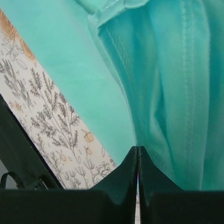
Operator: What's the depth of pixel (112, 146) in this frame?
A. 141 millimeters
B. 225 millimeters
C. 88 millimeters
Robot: B
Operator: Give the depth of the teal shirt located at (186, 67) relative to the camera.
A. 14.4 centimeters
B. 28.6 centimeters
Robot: A
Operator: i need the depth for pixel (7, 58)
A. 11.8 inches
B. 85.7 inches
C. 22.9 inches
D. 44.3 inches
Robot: A
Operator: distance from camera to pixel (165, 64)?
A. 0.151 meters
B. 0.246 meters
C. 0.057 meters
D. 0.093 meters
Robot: A
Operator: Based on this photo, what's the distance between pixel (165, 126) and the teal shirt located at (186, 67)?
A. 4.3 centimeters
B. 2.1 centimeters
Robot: A
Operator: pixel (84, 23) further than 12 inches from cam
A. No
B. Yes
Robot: A
